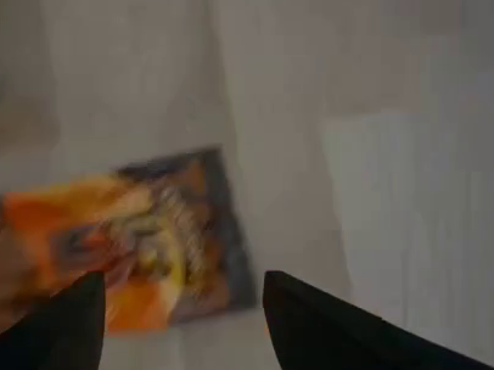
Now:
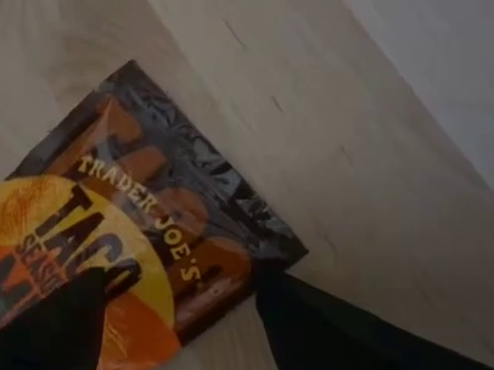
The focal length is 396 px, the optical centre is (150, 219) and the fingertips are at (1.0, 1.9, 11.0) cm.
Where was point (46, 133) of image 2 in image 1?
[143, 159]
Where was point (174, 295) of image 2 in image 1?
[180, 295]
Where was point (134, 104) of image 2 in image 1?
[208, 175]
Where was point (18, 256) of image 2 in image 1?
[98, 227]
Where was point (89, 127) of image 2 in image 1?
[176, 172]
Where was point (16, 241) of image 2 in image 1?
[100, 217]
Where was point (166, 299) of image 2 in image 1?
[174, 295]
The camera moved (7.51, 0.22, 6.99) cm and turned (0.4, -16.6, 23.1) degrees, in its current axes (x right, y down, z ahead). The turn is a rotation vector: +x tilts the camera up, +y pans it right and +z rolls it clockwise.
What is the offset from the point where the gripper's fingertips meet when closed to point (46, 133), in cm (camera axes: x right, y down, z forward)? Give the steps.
Same point in image 1: (143, 159)
Lens distortion: small
Corrected for the turn = (143, 159) rotated by (-0.4, 16.6, -23.1) degrees = (234, 145)
Disparity in x = 234 - 46 = 188 px
Pixels from centre = 234 - 150 = 84 px
Depth = (focal length * move right - pixels from centre * move ahead) / disparity = (396 * 7.51 - 84 * 6.99) / 188 = (2973.96 - 587.16) / 188 = 2386.8 / 188 = 12.7 cm
Right of the camera = (x - centre x) * depth / focal length = (46 - 150) * 12.7 / 396 = -3.3 cm
Down from the camera = (y - centre y) * depth / focal length = (133 - 219) * 12.7 / 396 = -2.8 cm
Offset = (right, down, depth) - fingertips = (-3.3, -2.8, 12.7) - (1.0, 1.9, 11.0) = (-4.3, -4.7, 1.7) cm
Between the fingers? no
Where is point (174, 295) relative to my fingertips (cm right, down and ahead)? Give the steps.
Same point in image 1: (180, 295)
Lens distortion: small
Corrected for the turn = (180, 295) rotated by (-0.4, 16.6, -23.1) degrees = (330, 260)
Disparity in x = 330 - 174 = 156 px
Pixels from centre = 330 - 150 = 180 px
Depth = (focal length * move right - pixels from centre * move ahead) / disparity = (396 * 7.51 - 180 * 6.99) / 156 = (2973.96 - 1258.2) / 156 = 1715.76 / 156 = 11.0 cm
Right of the camera = (x - centre x) * depth / focal length = (174 - 150) * 11.0 / 396 = 0.7 cm
Down from the camera = (y - centre y) * depth / focal length = (295 - 219) * 11.0 / 396 = 2.1 cm
Offset = (right, down, depth) - fingertips = (0.7, 2.1, 11.0) - (1.0, 1.9, 11.0) = (-0.3, 0.2, 0.0) cm
Between the fingers? yes
